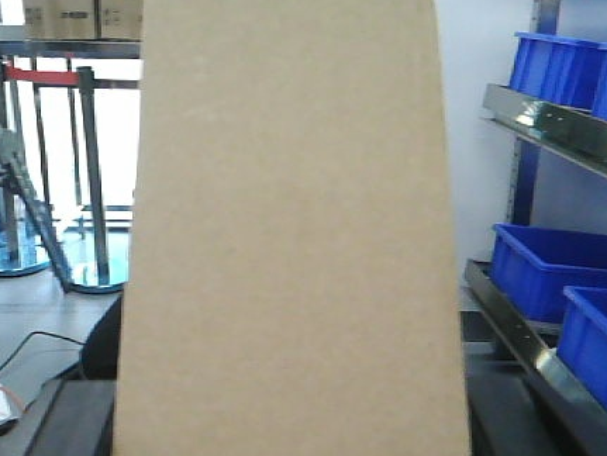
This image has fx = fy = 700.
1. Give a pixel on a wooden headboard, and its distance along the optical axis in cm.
I can't tell, because I don't see any wooden headboard.
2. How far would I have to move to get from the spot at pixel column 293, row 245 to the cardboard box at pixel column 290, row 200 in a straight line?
0.6 cm
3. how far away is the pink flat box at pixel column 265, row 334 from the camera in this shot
I don't see the pink flat box anywhere in the frame.
